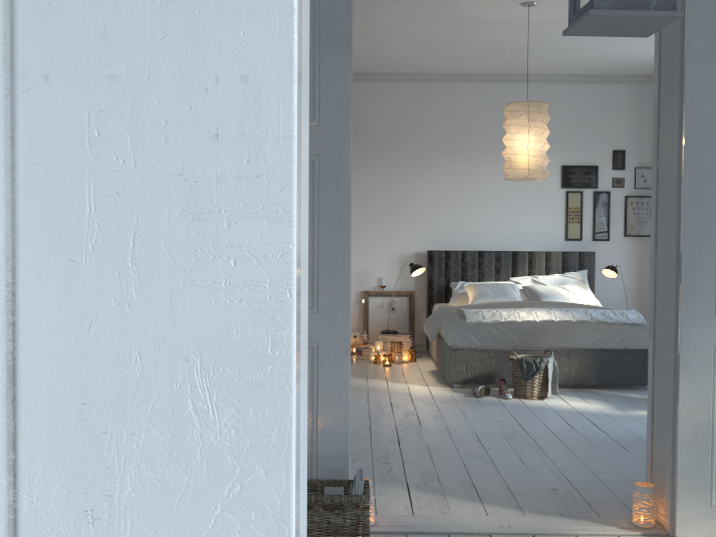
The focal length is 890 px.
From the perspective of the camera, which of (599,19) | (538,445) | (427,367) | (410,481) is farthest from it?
(427,367)

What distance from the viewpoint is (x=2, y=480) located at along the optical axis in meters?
0.39

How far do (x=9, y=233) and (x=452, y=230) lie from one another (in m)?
8.76

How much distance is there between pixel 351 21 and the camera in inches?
133

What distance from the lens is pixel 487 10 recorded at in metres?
6.44

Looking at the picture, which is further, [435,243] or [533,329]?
[435,243]

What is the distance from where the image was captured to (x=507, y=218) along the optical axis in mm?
9070

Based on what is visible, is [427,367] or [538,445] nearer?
[538,445]

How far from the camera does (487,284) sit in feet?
27.5

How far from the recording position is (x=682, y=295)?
11.2 ft

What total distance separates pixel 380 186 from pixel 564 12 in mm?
3046

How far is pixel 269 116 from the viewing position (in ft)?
1.27

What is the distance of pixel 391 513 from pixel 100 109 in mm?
3595

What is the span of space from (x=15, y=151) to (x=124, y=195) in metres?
0.05

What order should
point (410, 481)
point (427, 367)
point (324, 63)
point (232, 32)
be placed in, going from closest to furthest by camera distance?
point (232, 32) < point (324, 63) < point (410, 481) < point (427, 367)

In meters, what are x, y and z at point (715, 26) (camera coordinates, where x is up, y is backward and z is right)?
(0.91, -3.37, 1.35)

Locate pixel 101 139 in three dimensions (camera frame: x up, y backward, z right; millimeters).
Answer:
(56, -386, -111)

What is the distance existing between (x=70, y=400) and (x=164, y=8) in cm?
18

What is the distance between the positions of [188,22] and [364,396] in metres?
6.25

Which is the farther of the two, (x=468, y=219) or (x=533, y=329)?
(x=468, y=219)

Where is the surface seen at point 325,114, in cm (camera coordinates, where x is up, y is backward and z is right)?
(58, -339, -12)

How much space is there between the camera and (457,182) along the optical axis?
29.7 ft

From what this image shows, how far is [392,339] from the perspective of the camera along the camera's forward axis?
340 inches
